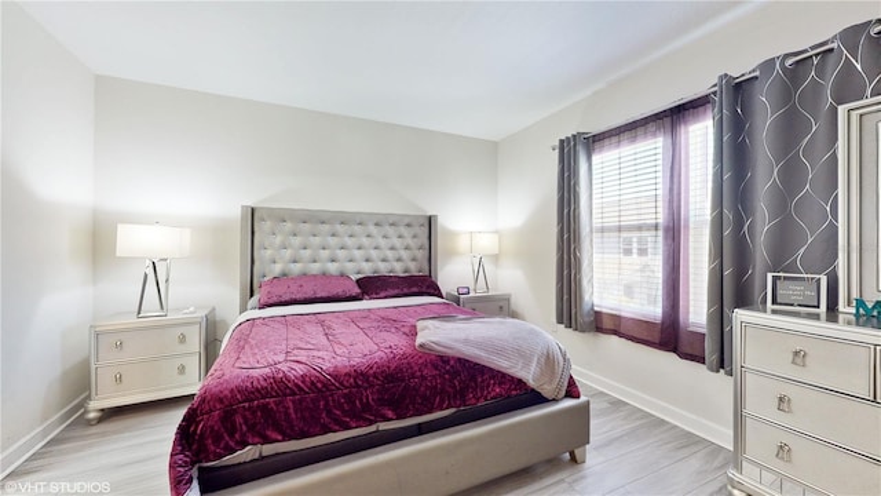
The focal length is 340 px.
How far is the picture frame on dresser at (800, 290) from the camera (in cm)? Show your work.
Edge pixels: (766, 290), (827, 294)
True span: about 29.1 cm
Span in the image = sqrt((827 - 766)^2 + (294 - 290)^2) = 61 px
Distance = focal length * true span / span in the image = 340 * 29.1 / 61 = 162.2 cm
